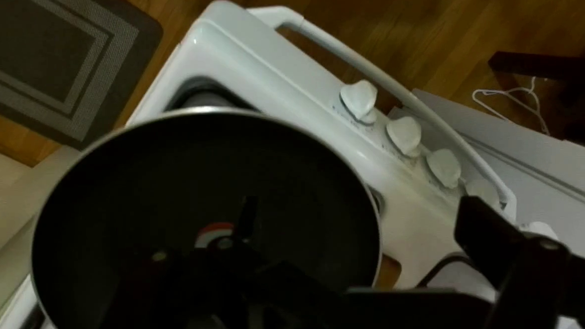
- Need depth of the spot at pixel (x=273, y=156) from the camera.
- It's about 29.4 cm away.
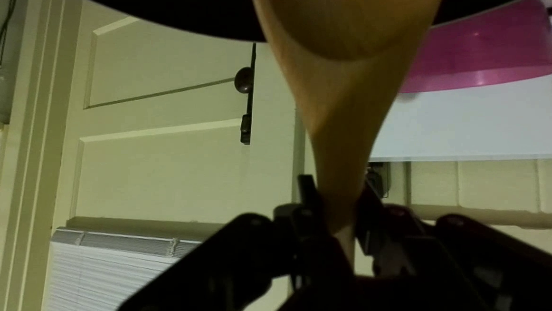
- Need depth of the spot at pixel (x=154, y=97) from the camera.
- It's about 96.0 cm away.
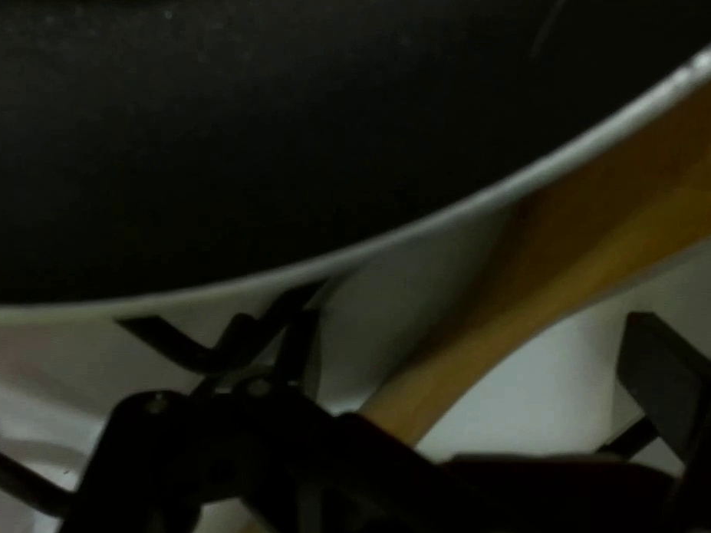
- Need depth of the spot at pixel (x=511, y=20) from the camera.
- It's about 8.3 cm away.
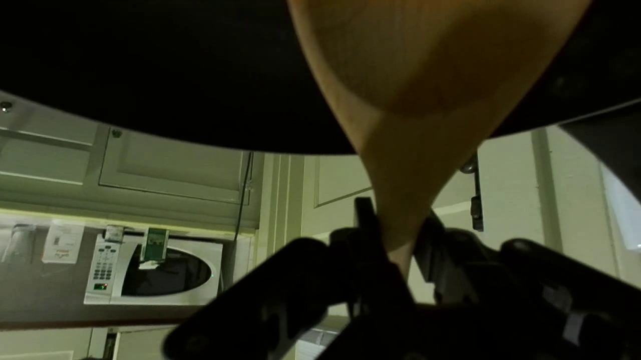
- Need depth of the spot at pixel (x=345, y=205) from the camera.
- It's about 112.5 cm away.
